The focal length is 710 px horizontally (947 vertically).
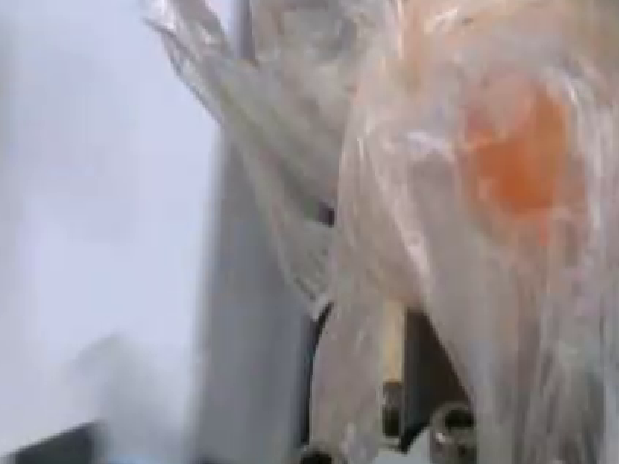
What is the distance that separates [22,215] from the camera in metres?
0.85

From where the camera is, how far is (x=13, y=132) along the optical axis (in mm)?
856

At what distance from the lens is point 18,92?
0.85 m

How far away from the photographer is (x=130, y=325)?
80.3cm

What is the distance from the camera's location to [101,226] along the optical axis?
0.81 meters

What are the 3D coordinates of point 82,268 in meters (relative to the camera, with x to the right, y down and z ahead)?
(-0.235, 0.031, 0.824)

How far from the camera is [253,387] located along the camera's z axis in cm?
90.0

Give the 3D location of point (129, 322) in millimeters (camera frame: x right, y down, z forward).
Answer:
(-184, 73, 804)

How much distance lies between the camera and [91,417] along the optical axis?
82.3 cm

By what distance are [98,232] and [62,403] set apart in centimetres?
14.7

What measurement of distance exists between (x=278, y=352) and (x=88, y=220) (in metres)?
0.26

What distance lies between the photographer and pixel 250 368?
0.89m

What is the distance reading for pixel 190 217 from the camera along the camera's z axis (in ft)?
2.54

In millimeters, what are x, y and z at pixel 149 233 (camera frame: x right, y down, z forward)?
(-161, 2, 793)
